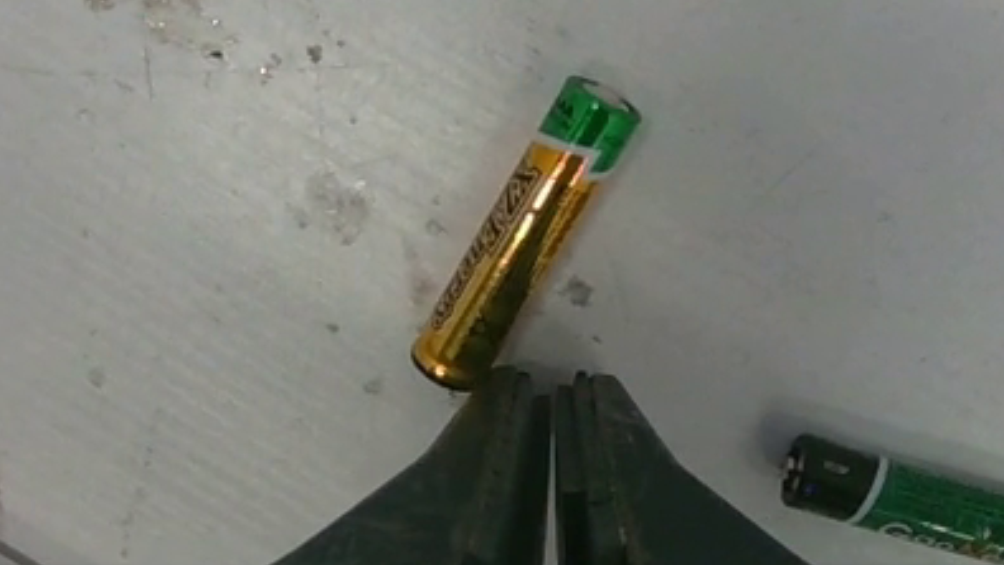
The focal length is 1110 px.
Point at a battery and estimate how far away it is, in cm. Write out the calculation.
Location: (574, 153)
Opposite edges: (435, 381), (610, 90)
Apparent span = √((610 - 435)² + (381 - 90)²) = 340 px
Real span ≈ 4.4 cm
Distance = focal length × real span / apparent span = 1110 × 4.4 / 340 = 14.4 cm
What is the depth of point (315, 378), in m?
0.15
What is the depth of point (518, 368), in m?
0.14
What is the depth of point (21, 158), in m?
0.14
